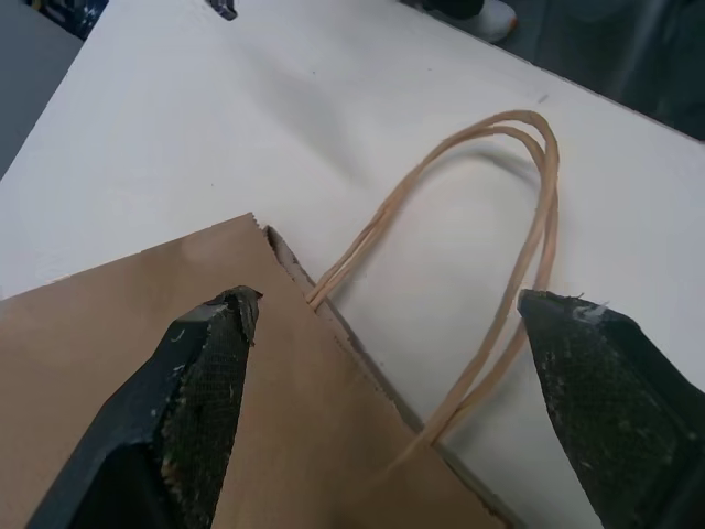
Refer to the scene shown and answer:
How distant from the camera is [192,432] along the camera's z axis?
0.07 metres

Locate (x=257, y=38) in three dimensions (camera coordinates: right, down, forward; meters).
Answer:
(-0.060, -0.145, 0.270)

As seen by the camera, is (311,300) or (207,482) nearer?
(207,482)

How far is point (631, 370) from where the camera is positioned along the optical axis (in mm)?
65

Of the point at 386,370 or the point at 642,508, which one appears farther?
the point at 386,370

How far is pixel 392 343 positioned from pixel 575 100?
0.355 feet

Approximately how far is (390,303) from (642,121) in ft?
0.34

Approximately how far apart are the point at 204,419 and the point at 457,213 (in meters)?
0.12

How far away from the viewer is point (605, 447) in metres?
0.07

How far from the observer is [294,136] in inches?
8.93

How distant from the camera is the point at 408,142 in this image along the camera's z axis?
184 millimetres

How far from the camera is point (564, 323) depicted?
82 millimetres

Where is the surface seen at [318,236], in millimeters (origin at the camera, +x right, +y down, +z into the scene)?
(-15, -14, 196)

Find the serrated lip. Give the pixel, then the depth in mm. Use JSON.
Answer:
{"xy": [331, 320], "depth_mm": 176}

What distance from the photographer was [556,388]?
0.09 meters

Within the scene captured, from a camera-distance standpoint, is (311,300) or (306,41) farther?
(306,41)

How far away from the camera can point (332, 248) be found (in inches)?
7.46

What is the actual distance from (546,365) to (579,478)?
0.02 metres
